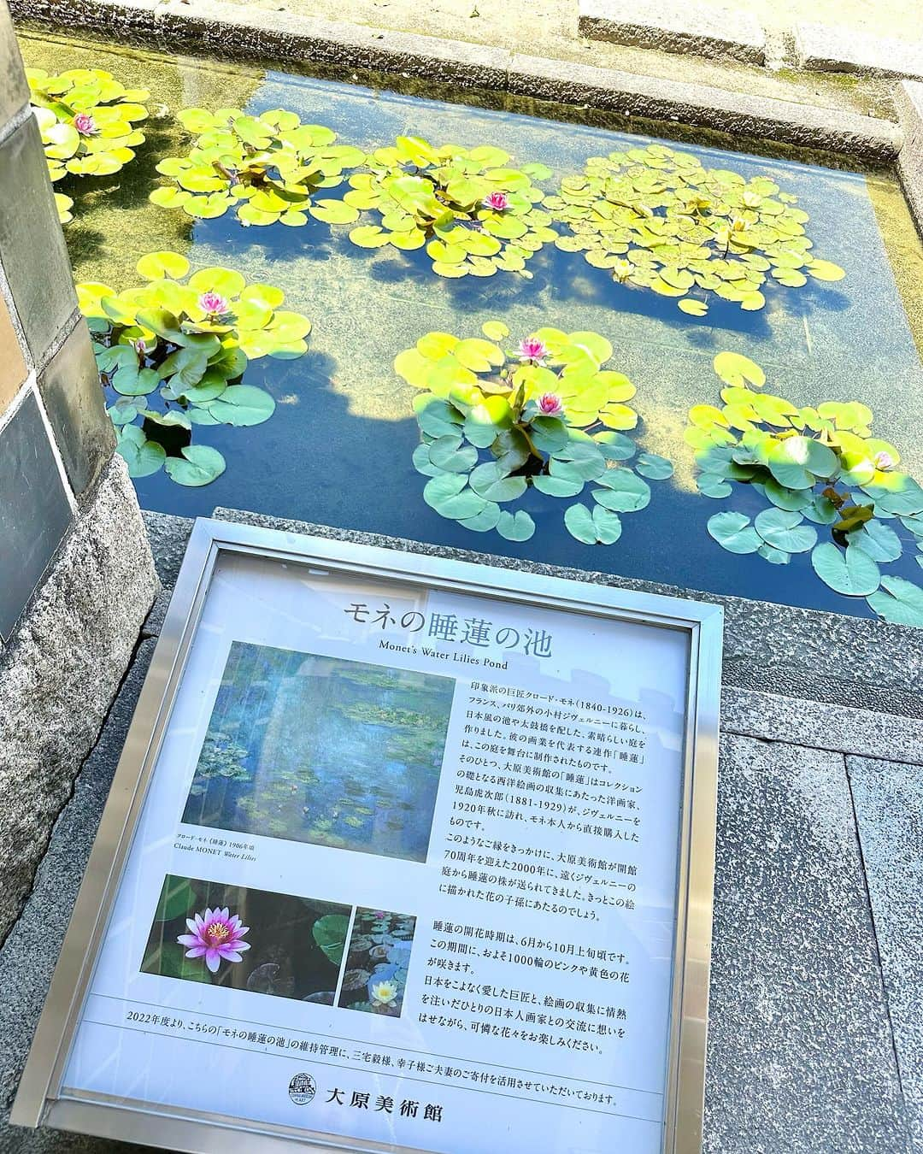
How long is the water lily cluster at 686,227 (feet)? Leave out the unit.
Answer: 3.1
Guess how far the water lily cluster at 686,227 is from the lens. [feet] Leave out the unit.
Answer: 14.4
